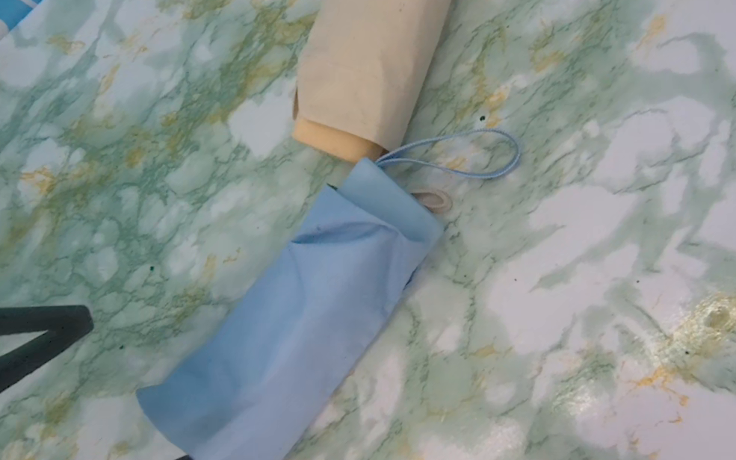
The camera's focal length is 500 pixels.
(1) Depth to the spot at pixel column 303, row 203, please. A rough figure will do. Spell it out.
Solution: Thirty-three centimetres.
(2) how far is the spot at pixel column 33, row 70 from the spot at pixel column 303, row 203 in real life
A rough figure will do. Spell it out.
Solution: Twenty-seven centimetres.
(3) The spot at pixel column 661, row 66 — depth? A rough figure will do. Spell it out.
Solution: Thirty centimetres.
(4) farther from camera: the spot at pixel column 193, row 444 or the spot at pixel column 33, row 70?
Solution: The spot at pixel column 33, row 70.
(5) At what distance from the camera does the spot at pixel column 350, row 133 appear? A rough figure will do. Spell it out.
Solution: Thirty centimetres.
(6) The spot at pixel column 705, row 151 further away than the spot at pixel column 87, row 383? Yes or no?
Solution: No.
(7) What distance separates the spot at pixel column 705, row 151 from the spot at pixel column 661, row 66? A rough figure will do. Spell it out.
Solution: Six centimetres.
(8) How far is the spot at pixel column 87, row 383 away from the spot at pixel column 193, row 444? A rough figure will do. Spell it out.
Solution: Twelve centimetres.
